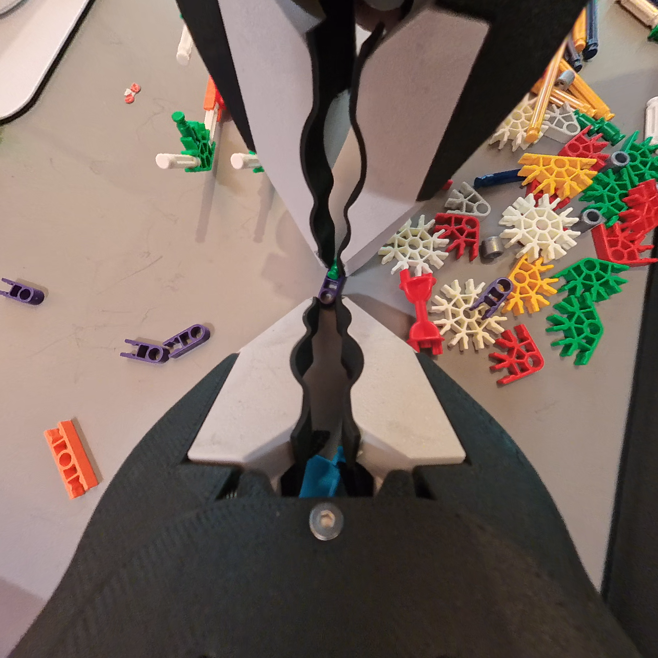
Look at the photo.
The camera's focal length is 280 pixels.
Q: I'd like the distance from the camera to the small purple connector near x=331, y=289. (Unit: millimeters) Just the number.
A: 151
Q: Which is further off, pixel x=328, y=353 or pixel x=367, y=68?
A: pixel x=328, y=353
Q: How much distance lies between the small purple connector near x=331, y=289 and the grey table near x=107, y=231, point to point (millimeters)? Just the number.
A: 144
